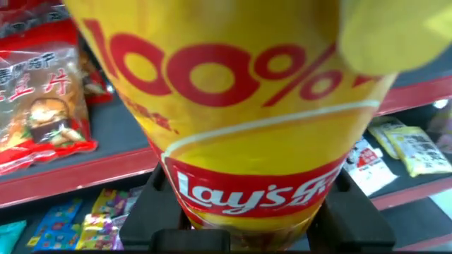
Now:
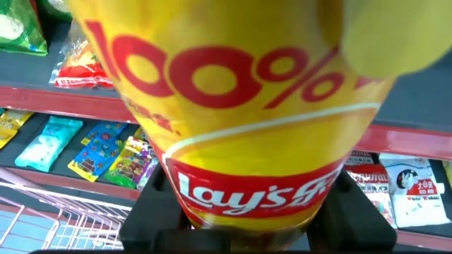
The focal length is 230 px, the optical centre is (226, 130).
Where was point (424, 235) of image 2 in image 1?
[385, 195]
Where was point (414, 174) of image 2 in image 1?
[356, 149]
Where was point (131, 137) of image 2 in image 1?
[88, 216]
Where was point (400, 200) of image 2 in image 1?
[355, 174]
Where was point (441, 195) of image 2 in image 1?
[381, 158]
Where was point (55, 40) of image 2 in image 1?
out of view
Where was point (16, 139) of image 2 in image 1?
out of view
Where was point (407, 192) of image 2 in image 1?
[357, 166]
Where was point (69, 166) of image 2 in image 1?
out of view
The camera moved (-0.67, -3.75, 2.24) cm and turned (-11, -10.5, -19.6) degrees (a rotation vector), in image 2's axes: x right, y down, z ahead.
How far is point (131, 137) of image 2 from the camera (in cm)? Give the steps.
Same point in image 1: (88, 216)
Lens distortion: small
Corrected for the turn = (88, 216) rotated by (11, 10.5, 19.6) degrees = (132, 126)
Parallax in y = 126 - 137 = -11 px
Pixels from centre = 126 - 130 = -4 px
Depth = (focal length · move down - pixels from centre · move ahead) / parallax = (230 · (-3.75) - (-4) · 2.24) / (-11) = (-862.5 - (-8.96)) / (-11) = -853.54 / (-11) = 77.6 cm
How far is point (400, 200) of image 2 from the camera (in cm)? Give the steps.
Same point in image 1: (355, 174)
Lens distortion: small
Corrected for the turn = (355, 174) rotated by (11, 10.5, 19.6) degrees = (392, 184)
Parallax in y = 184 - 200 = -16 px
Pixels from centre = 184 - 130 = 54 px
Depth = (focal length · move down - pixels from centre · move ahead) / parallax = (230 · (-3.75) - 54 · 2.24) / (-16) = (-862.5 - 120.96) / (-16) = -983.46 / (-16) = 61.5 cm
